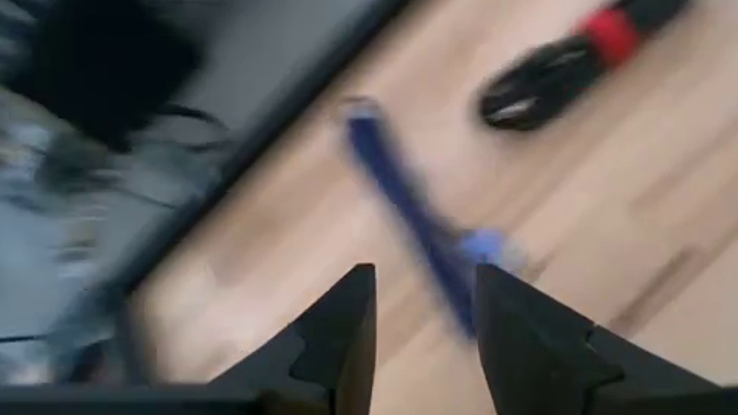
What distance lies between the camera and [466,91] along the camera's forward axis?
0.32m

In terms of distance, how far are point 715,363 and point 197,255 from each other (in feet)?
1.09

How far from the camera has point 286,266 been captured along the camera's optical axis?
1.088 feet

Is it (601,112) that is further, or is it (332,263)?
(332,263)

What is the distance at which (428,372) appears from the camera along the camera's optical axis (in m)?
0.25

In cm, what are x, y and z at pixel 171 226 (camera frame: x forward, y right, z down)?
(40.0, -15.7, 1.5)

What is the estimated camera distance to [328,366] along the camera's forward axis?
0.209ft

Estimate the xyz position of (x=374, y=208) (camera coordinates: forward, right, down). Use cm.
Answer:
(31.7, 0.4, 0.0)

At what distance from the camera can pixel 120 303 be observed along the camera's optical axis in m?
0.39

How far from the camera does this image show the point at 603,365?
0.205 ft

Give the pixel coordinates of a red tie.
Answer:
(594, 36)

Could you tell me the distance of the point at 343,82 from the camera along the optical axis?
384 millimetres

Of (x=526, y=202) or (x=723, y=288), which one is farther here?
(x=526, y=202)

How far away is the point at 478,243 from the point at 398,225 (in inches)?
2.09

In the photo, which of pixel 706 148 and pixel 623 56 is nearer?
pixel 706 148

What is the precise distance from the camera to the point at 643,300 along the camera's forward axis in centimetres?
21.2

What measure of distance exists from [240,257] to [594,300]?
23.7 centimetres

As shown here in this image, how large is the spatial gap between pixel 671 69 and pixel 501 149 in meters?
0.10
